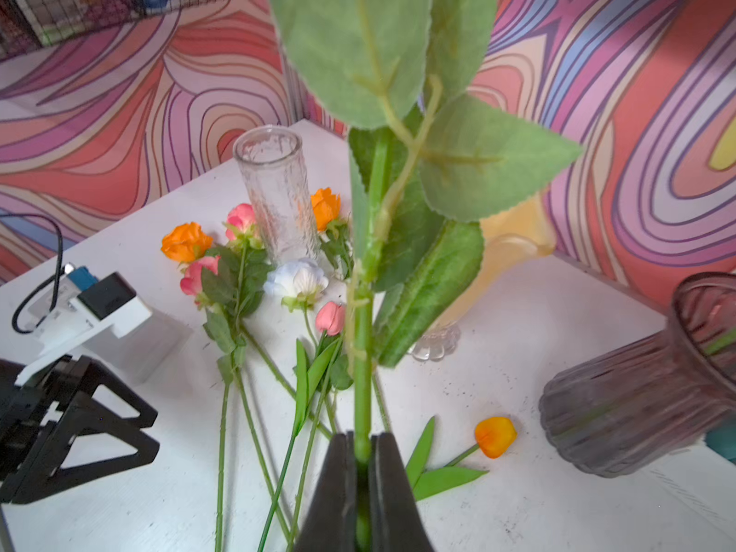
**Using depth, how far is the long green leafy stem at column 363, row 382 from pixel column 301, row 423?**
That's roughly 0.313 meters.

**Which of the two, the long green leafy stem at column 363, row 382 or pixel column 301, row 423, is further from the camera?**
My answer is pixel column 301, row 423.

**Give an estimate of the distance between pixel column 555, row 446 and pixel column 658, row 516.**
I'd say 0.109 meters.

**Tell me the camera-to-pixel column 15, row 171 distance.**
Around 0.476 meters.

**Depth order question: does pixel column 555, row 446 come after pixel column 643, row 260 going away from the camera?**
Nope

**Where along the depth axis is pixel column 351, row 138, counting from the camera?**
Estimated at 0.075 meters.

